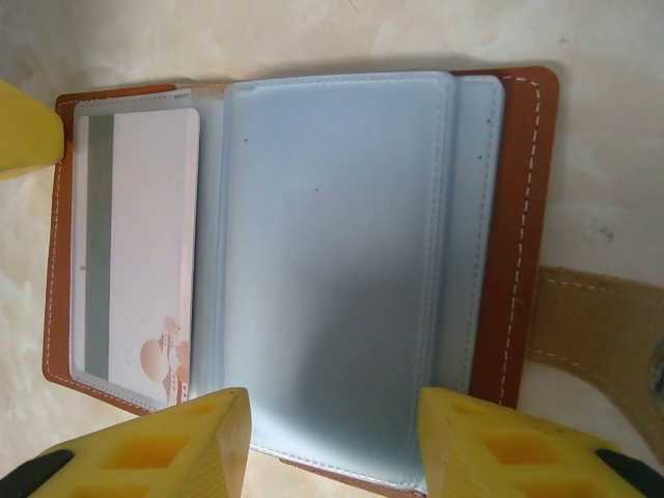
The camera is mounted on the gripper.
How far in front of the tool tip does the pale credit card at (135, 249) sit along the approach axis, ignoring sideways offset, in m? About 0.04 m.
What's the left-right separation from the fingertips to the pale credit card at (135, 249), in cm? 6 cm left.
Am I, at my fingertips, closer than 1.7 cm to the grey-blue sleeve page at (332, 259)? No.
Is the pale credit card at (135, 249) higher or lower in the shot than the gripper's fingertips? Higher.
